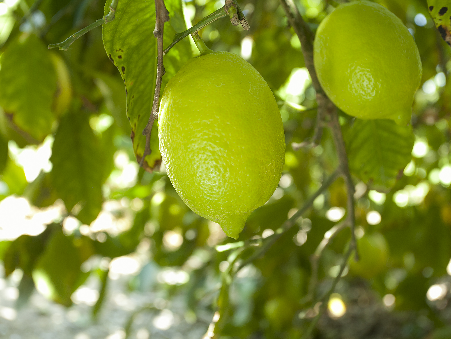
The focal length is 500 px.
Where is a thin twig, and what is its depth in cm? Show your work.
Location: (346, 176)
Endpoints: (334, 114), (357, 259)
Span in pixels = sqrt((357 - 334)^2 + (259 - 114)^2) = 147 px
True span ≈ 9.1 cm
Depth = focal length * true span / span in pixels = 500 * 9.1 / 147 = 31.0 cm
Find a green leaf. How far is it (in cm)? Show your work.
Location: (78, 165)
Endpoints: (72, 113), (85, 222)
Span in pixels = sqrt((85 - 72)^2 + (222 - 113)^2) = 110 px
True span ≈ 9.3 cm
Depth = focal length * true span / span in pixels = 500 * 9.3 / 110 = 42.3 cm
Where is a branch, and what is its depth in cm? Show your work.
Location: (289, 222)
Endpoints: (235, 271), (338, 172)
Span in pixels = sqrt((338 - 235)^2 + (271 - 172)^2) = 143 px
True span ≈ 9.4 cm
Depth = focal length * true span / span in pixels = 500 * 9.4 / 143 = 32.9 cm
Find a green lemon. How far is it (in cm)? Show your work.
Location: (221, 138)
Endpoints: (209, 54), (235, 237)
Span in pixels = sqrt((235 - 209)^2 + (237 - 54)^2) = 185 px
True span ≈ 8.2 cm
Depth = focal length * true span / span in pixels = 500 * 8.2 / 185 = 22.2 cm
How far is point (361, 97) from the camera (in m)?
0.253
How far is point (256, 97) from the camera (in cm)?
22.4
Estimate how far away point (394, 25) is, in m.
0.256
